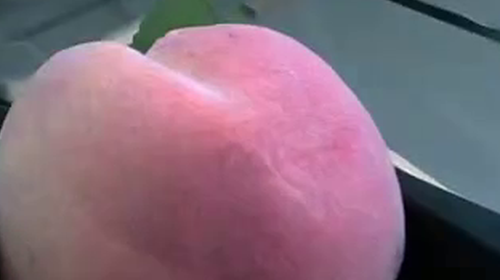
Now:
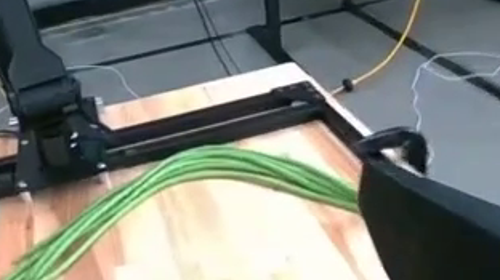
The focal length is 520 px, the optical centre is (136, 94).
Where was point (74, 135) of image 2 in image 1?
out of view
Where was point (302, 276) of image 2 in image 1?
hidden
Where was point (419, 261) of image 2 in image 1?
on the gripper
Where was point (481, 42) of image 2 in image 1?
out of view
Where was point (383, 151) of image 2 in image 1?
hidden
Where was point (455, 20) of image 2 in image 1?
out of view
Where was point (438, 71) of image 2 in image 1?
out of view
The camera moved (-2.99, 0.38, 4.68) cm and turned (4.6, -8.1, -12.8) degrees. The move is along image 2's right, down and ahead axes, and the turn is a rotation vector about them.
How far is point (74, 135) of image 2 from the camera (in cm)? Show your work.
In image 1: out of view, so can't triangulate
Estimated depth: about 69.4 cm
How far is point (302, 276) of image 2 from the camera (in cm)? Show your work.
In image 1: hidden, so can't triangulate
Estimated depth: about 49.9 cm
